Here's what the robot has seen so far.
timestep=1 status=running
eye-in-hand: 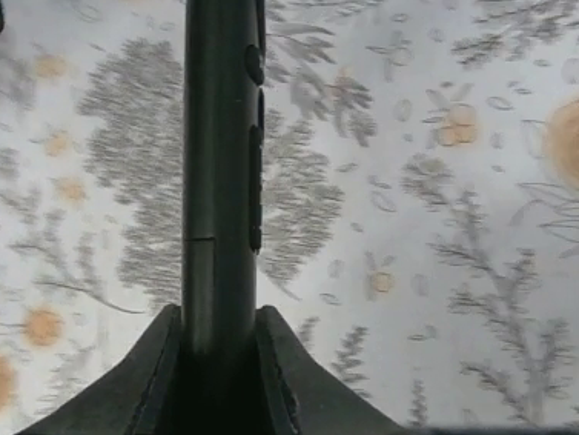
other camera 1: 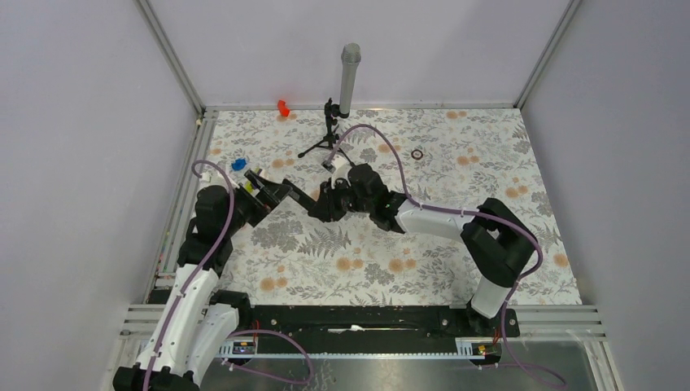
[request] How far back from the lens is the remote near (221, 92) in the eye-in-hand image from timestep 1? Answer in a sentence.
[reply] Its depth is about 114 millimetres.
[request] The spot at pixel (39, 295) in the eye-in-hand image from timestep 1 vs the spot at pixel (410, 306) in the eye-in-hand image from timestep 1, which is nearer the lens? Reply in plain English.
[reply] The spot at pixel (410, 306) in the eye-in-hand image from timestep 1.
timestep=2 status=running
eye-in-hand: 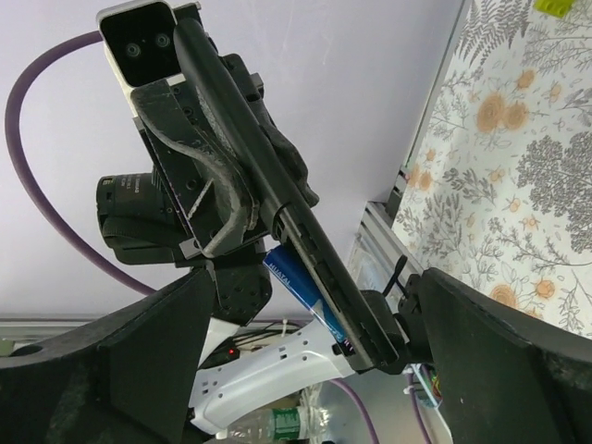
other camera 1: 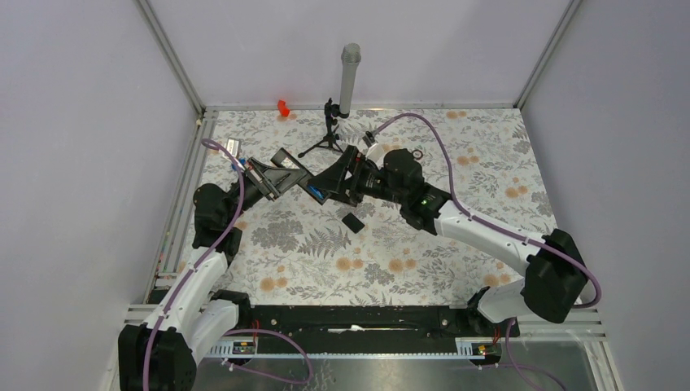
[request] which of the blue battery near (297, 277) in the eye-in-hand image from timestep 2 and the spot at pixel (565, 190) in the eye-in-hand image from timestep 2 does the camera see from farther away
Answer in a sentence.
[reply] I'd go with the spot at pixel (565, 190) in the eye-in-hand image from timestep 2.
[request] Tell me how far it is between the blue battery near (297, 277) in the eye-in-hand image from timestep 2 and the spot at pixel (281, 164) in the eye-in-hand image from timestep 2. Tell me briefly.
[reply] Somewhere around 41 millimetres.
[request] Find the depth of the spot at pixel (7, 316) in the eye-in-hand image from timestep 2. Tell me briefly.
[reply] Roughly 717 millimetres.
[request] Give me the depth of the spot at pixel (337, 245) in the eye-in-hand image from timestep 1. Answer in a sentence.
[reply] It's about 269 millimetres away.
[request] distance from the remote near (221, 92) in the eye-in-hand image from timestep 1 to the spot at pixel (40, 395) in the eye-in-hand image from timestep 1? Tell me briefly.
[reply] Best guess: 233 millimetres.
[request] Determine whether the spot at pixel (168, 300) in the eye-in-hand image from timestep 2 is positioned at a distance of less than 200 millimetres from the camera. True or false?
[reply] true
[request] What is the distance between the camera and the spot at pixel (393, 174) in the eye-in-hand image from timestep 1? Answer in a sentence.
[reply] Its depth is about 269 millimetres.
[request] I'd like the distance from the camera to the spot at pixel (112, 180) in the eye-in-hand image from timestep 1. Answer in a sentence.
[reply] It's 313 millimetres away.
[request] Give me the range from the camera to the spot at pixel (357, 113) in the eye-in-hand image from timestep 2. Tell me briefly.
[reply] 660 millimetres.
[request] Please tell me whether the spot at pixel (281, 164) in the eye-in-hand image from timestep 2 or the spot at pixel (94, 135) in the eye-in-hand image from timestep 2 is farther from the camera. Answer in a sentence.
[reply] The spot at pixel (94, 135) in the eye-in-hand image from timestep 2 is the farther one.
